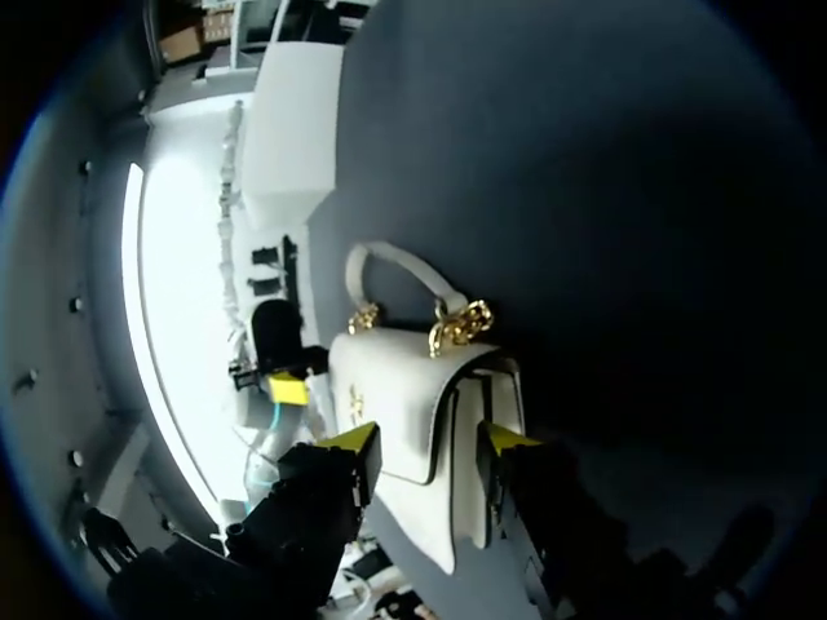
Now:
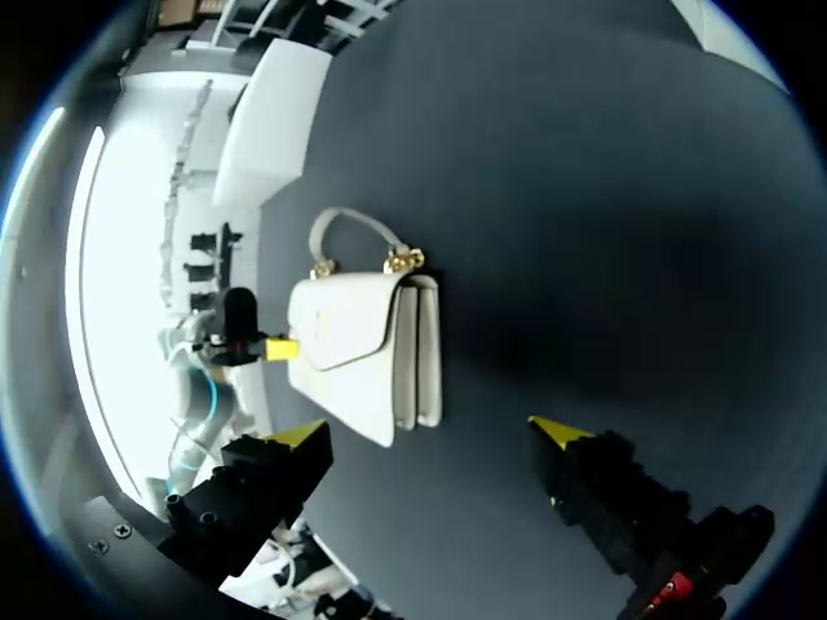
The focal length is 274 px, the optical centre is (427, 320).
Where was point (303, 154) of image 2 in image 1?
[332, 164]
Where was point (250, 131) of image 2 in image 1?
[262, 150]
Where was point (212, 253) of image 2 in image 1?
[276, 266]
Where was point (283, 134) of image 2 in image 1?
[304, 146]
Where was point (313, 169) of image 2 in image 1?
[346, 182]
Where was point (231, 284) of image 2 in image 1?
[298, 296]
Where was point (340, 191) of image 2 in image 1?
[378, 209]
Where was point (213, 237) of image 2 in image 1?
[275, 250]
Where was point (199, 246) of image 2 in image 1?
[261, 260]
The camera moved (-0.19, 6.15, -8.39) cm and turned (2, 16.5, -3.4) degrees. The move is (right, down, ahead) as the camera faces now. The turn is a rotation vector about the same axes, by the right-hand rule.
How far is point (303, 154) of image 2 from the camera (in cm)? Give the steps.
Match in image 1: (332, 164)
Lens distortion: too large to triangulate
Depth by eye: about 39.0 cm
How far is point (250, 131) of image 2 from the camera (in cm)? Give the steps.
Match in image 1: (262, 150)
Lens distortion: too large to triangulate
Depth by eye: about 29.9 cm
